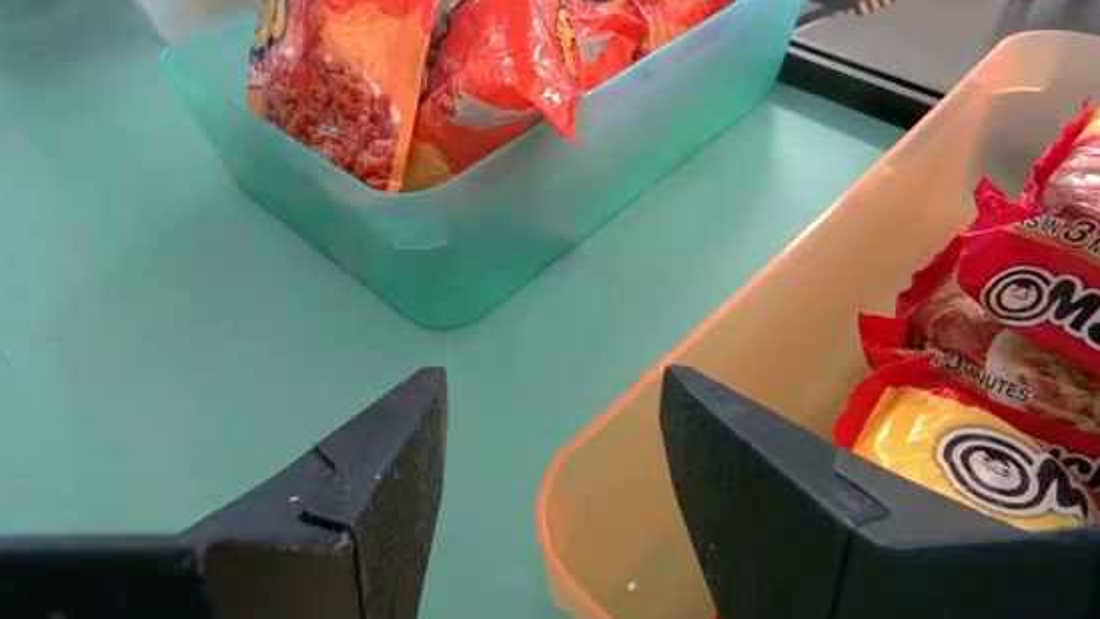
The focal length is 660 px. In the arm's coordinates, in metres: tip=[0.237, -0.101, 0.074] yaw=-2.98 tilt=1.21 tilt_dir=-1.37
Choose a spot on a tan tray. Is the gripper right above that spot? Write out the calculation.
Tan tray: at (752, 363)
Spot straight below the gripper: (576, 508)
Gap right in the image ≈ 0.051 m
Gap up in the image ≈ 0.050 m
Image right, in the arm's axes = (cos(yaw), sin(yaw)) = (cos(-2.98), sin(-2.98)) = (-0.987, -0.161)
Image up, in the arm's axes = (-sin(yaw), cos(yaw)) = (0.161, -0.987)
Move = gap right × image right + gap up × image up = 0.051 × (-0.987, -0.161) + 0.050 × (0.161, -0.987) = (-0.042, -0.058) m
New position = tip + move = (0.237, -0.101) + (-0.042, -0.058) = (0.195, -0.159) m
Length of the move = √((-0.042)² + (-0.058)²) = 0.072 m
Lined up (within 0.02 m)? 0.072 ≥ 0.02, so no
